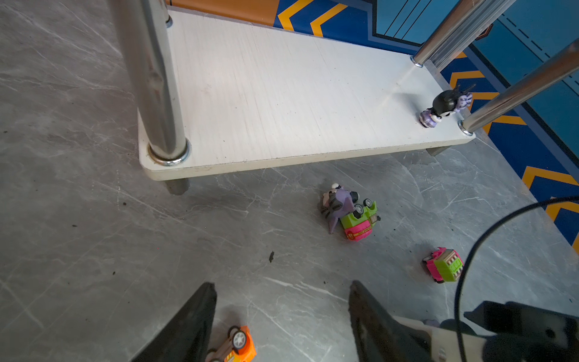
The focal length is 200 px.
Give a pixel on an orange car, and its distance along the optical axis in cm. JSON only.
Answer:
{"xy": [238, 343], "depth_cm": 15.5}

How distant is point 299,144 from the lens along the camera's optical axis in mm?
213

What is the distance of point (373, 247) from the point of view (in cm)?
26.6

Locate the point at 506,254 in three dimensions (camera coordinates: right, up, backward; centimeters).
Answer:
(38.6, -12.4, -34.9)

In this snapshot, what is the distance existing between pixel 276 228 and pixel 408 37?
67.9 cm

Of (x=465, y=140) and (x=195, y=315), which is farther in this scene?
(x=465, y=140)

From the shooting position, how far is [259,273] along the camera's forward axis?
0.681 feet

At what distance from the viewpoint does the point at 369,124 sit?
27.0cm

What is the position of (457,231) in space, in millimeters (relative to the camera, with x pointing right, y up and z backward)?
(289, -84, -333)

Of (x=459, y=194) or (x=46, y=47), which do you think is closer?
(x=46, y=47)

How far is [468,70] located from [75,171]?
3.069 ft

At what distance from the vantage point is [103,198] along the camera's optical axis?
0.19 metres

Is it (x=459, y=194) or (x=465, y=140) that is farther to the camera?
(x=459, y=194)

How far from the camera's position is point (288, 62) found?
0.27 m

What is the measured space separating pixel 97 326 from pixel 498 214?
60.9 centimetres

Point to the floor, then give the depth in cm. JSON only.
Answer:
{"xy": [93, 250], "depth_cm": 17.2}

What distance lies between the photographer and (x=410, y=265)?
27.3 centimetres

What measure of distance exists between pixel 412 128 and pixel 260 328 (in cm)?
31.2

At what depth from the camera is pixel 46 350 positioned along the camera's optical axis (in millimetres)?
141
